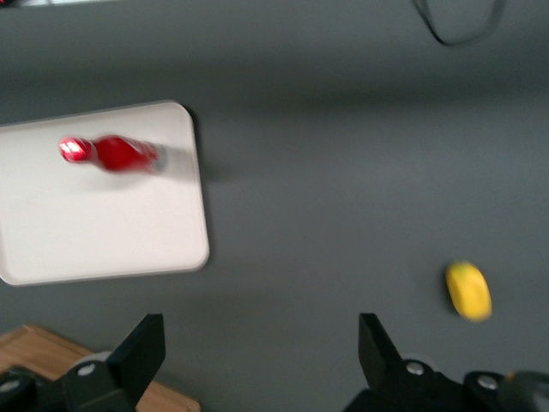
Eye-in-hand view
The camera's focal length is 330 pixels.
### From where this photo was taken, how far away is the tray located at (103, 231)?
542 mm

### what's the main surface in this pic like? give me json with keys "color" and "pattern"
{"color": "grey", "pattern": "plain"}

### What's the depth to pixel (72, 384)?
93 mm

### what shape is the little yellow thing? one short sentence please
it's a rounded oval.

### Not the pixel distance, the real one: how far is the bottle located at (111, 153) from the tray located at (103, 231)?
192 mm

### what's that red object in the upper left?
a small red bottle

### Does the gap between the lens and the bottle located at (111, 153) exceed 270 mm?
yes

